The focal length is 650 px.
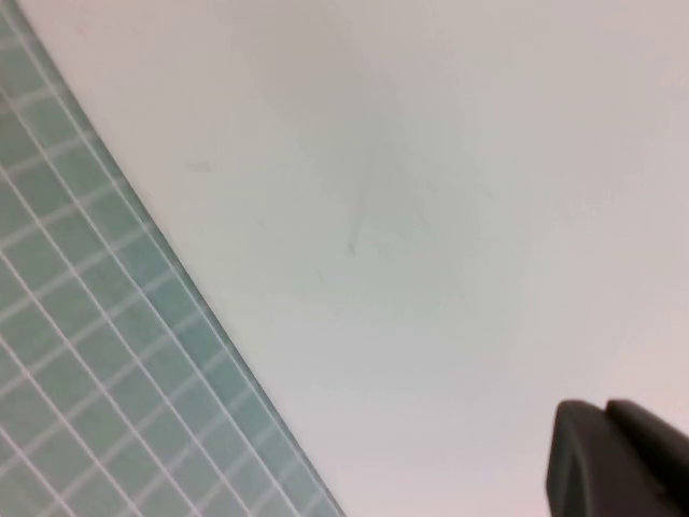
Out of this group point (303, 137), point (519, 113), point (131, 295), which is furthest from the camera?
point (131, 295)

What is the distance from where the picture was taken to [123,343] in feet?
1.84

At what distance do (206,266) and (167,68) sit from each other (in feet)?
0.59

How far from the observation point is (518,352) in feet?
1.46

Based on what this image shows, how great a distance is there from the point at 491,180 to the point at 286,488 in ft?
1.33

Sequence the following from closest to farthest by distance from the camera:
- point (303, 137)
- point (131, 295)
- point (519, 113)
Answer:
point (519, 113) < point (303, 137) < point (131, 295)

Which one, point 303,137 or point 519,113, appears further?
point 303,137

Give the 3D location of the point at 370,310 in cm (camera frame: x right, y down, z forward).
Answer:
(2.7, 3.3, 50.4)

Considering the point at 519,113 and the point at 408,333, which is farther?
the point at 408,333

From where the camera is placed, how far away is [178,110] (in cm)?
51.2

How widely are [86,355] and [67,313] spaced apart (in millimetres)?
38

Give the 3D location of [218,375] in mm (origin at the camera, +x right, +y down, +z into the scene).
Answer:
(-113, 102, 623)

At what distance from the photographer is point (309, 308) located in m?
0.54

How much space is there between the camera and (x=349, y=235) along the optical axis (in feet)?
1.56

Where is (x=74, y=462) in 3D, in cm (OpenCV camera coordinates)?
(-20.4, 15.2, 51.3)

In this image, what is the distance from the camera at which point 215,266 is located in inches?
23.02

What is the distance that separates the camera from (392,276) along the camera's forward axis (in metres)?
0.47

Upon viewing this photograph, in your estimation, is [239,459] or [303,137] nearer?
[303,137]

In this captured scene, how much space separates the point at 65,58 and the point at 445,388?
0.41 metres

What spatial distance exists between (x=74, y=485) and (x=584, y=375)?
38.6 centimetres

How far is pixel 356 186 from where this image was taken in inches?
17.72

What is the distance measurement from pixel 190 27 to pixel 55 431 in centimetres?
32.0

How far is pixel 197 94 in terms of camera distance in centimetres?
49.2
